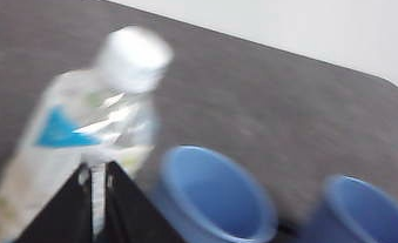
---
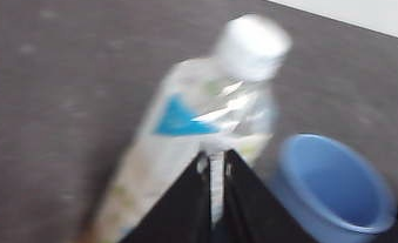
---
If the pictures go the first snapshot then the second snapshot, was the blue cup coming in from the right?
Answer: no
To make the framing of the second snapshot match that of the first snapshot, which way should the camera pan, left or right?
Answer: right
